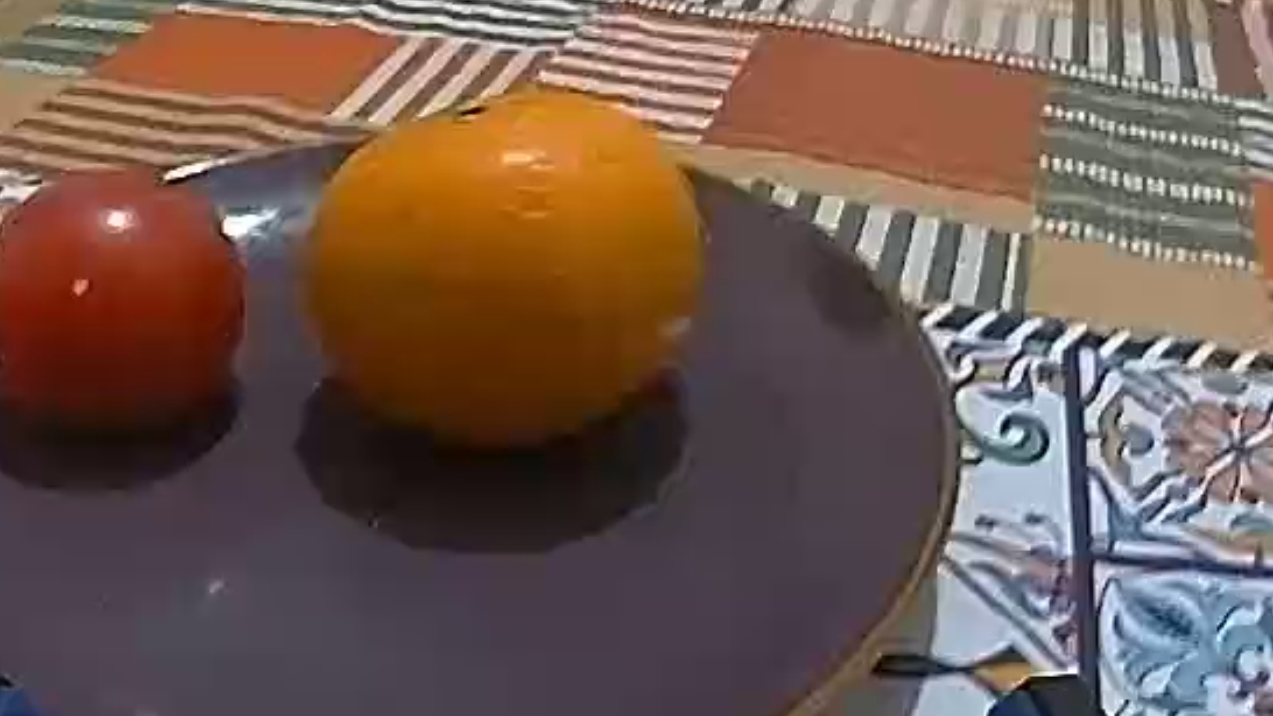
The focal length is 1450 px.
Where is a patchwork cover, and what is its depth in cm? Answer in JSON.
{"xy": [1015, 96], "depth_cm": 82.1}
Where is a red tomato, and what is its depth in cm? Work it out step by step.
Position in the image: (110, 299)
Endpoints: (111, 171), (111, 444)
Size in the image = 444 - 171 = 273 px
Actual size ≈ 4.9 cm
Distance from the camera = focal length · actual size / size in the image = 1450 · 4.9 / 273 = 26.0 cm
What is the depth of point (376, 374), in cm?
24.1
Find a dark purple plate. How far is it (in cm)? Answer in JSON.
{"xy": [315, 633], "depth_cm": 22.0}
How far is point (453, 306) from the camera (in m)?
0.23
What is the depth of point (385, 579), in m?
0.23
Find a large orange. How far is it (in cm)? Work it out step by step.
Position in the image: (507, 264)
Endpoints: (311, 332), (700, 219)
Size in the image = √((700 - 311)² + (332 - 219)²) = 405 px
Actual size ≈ 6.7 cm
Distance from the camera = focal length · actual size / size in the image = 1450 · 6.7 / 405 = 24.0 cm
